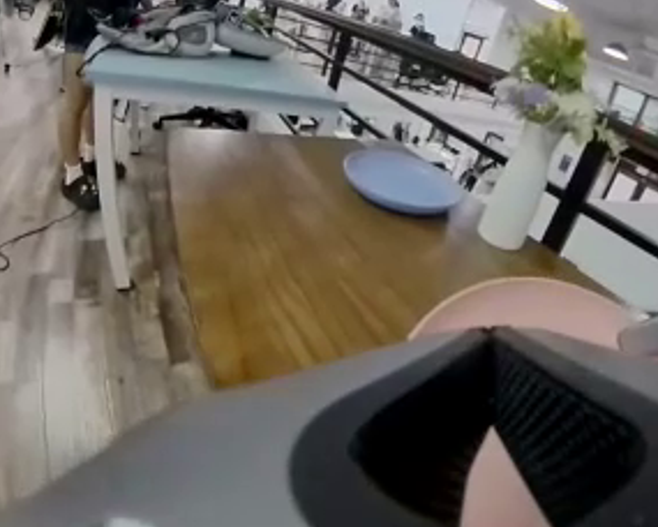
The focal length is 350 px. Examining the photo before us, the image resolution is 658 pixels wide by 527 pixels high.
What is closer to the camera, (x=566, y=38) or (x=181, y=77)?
(x=566, y=38)

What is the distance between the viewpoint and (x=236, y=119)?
2455mm

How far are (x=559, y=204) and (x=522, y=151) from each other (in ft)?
1.195

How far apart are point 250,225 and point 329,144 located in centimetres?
40.7

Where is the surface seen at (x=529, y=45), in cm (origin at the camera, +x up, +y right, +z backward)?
(32.2, 27.9, -38.3)

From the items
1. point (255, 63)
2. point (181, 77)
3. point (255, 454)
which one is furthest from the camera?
point (255, 63)

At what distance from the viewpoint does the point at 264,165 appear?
68.4cm

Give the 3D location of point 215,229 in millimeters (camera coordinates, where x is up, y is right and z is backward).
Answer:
(41, -153, -504)

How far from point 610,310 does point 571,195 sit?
1.991 ft

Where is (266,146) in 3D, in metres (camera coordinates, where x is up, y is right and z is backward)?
(0.240, -0.143, -0.756)

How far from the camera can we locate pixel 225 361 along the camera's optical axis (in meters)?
0.352

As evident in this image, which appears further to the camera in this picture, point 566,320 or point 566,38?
point 566,38

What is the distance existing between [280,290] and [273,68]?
47.93 inches

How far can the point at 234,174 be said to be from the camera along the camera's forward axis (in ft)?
2.076

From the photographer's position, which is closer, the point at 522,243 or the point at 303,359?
the point at 303,359

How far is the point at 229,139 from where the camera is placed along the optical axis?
29.33 inches

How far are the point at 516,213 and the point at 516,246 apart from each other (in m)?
0.071

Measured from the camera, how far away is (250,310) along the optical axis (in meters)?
0.406

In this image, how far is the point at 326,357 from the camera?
1.219ft

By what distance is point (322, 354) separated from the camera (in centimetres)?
37.3

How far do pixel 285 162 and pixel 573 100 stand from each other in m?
0.553

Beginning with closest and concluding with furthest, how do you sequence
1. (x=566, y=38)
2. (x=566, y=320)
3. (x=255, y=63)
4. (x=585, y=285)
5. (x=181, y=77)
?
(x=566, y=320), (x=566, y=38), (x=585, y=285), (x=181, y=77), (x=255, y=63)

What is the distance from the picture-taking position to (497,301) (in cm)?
28.3
